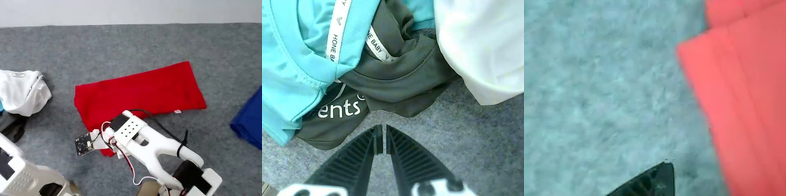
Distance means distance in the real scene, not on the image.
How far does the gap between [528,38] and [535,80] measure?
1.5 cm

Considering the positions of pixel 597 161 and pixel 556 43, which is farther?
pixel 597 161

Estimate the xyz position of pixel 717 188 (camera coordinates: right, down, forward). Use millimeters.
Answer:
(26, 38, 151)

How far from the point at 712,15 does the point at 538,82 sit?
0.066 meters

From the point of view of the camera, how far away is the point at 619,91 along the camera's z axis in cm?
13.7

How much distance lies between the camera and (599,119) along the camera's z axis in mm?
143

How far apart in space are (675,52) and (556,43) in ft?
0.131

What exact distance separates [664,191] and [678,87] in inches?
1.49

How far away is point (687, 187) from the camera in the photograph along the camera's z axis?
0.152 meters

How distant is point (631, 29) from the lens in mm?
127

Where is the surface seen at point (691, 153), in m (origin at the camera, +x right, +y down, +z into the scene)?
(0.015, 0.022, 0.145)

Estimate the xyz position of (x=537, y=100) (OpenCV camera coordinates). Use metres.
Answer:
(-0.042, 0.001, 0.140)

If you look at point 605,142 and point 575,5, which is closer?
point 575,5

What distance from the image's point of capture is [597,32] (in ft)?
0.421

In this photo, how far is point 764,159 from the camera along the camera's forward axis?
141 mm

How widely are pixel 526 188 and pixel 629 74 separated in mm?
67

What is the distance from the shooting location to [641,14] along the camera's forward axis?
4.89 inches

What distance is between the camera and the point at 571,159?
0.150 meters

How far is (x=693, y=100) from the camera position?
136 mm

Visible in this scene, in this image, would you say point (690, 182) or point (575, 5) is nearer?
point (575, 5)
